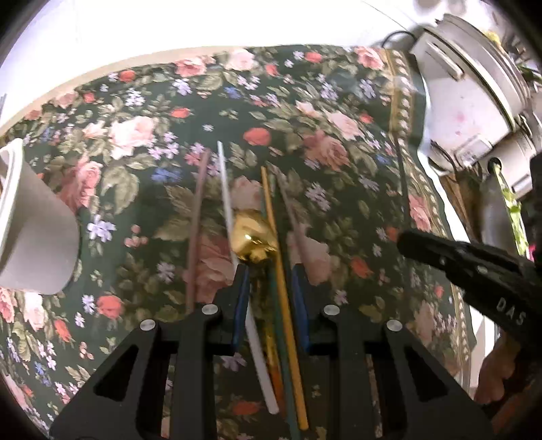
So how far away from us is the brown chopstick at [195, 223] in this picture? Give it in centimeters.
15 cm.

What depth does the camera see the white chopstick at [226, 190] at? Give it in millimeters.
169 mm.

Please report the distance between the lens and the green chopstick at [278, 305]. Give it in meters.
0.14 m.

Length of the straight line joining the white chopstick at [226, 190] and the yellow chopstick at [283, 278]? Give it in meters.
0.08 m.

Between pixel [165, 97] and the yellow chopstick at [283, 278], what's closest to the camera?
The yellow chopstick at [283, 278].

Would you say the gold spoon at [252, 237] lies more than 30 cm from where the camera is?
No.

